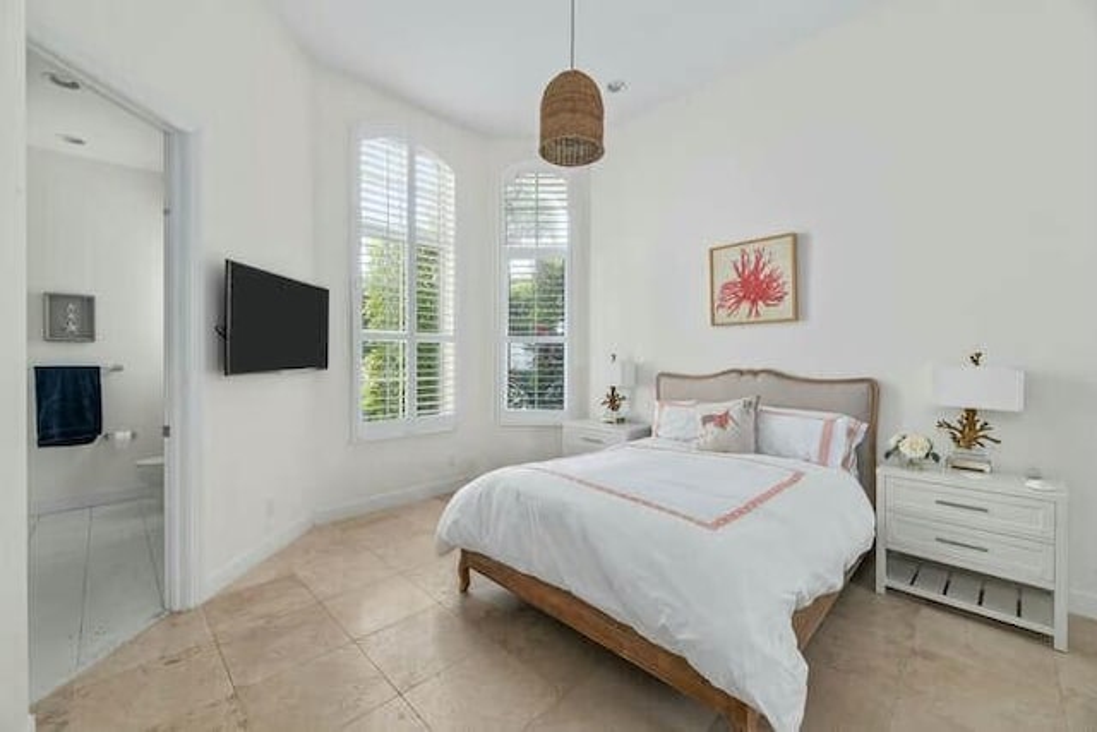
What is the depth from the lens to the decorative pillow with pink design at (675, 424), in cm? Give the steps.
Opposite edges: (653, 421), (698, 421)
True size parallel to the image plane ≈ 32.5 cm
Size in pixels = 698 - 653 = 45 px
Focal length ≈ 470 px
Depth = focal length × true size / size in pixels = 470 × 32.5 / 45 = 339.4 cm
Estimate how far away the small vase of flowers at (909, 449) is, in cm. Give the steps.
Opposite edges: (884, 455), (940, 456)
True size parallel to the image plane ≈ 30.7 cm
Size in pixels = √((940 - 884)² + (456 - 455)²) = 56 px
Depth = focal length × true size / size in pixels = 470 × 30.7 / 56 = 257.7 cm
